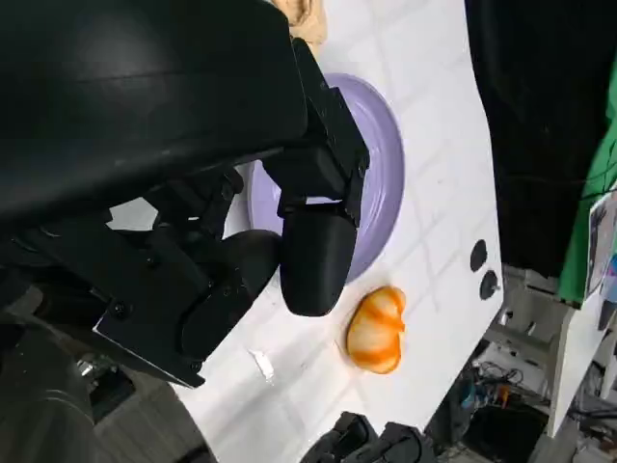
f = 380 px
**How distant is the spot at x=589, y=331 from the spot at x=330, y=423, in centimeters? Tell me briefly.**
The real-world distance between the spot at x=330, y=423 and the spot at x=589, y=331 is approximately 112.0 centimeters.

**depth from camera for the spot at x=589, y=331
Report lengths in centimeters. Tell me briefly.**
The depth of the spot at x=589, y=331 is 118.3 centimeters.

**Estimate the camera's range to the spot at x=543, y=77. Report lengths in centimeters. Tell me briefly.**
The spot at x=543, y=77 appears at a camera distance of 77.8 centimeters.

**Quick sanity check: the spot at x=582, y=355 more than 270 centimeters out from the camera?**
nope

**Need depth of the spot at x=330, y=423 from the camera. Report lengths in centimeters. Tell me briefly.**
The estimated depth of the spot at x=330, y=423 from the camera is 45.7 centimeters.

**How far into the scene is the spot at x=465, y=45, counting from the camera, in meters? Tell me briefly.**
The range from the camera to the spot at x=465, y=45 is 0.501 meters.

